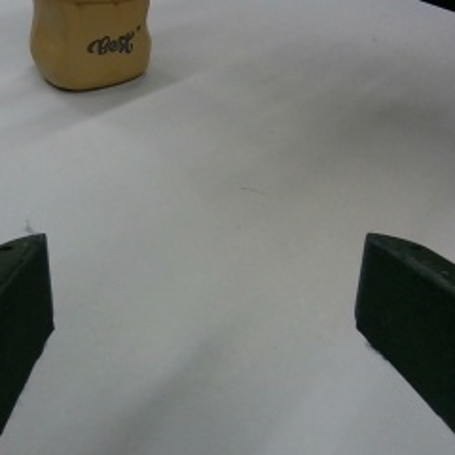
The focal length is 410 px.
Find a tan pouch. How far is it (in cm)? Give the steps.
Position in the image: (90, 36)
Endpoints: (31, 45), (150, 45)
Size in the image = 150 − 31 = 119 px
Actual size ≈ 8.1 cm
Distance = focal length × actual size ÷ size in the image = 410 × 8.1 ÷ 119 = 27.9 cm
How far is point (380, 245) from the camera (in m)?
0.09
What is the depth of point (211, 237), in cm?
20.8
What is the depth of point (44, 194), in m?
0.22
